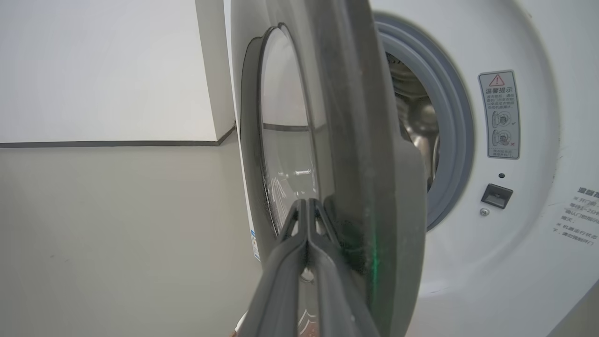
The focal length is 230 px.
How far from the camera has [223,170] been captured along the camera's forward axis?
135.6cm

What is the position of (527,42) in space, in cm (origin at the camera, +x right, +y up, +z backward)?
(17.9, 9.8, -16.9)

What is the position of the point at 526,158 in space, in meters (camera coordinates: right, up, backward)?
(0.203, 0.009, -0.196)

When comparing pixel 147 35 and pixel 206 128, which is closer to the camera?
pixel 147 35

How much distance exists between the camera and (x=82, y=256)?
74.4cm

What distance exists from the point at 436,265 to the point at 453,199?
0.098 m

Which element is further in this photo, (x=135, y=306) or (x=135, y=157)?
(x=135, y=157)

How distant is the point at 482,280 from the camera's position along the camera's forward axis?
0.247 m

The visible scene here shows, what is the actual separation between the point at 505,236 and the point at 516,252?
1.7 centimetres

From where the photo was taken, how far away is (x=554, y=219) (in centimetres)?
18.4

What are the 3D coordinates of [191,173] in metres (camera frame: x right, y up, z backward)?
(-0.607, -0.028, -1.328)

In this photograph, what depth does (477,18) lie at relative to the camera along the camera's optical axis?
0.191m

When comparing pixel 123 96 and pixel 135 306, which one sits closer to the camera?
pixel 135 306

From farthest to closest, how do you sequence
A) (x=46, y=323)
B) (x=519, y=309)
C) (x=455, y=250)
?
(x=46, y=323) → (x=455, y=250) → (x=519, y=309)

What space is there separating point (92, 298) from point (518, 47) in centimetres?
96.8

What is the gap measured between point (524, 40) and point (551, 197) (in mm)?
131

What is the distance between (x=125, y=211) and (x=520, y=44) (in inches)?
49.55

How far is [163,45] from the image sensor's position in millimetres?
1347

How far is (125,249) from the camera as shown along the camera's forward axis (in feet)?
2.571

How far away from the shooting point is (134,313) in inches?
22.77

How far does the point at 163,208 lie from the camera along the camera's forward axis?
1.009 m

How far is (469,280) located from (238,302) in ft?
1.814

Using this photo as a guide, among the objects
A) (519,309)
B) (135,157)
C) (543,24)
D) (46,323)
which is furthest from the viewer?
(135,157)
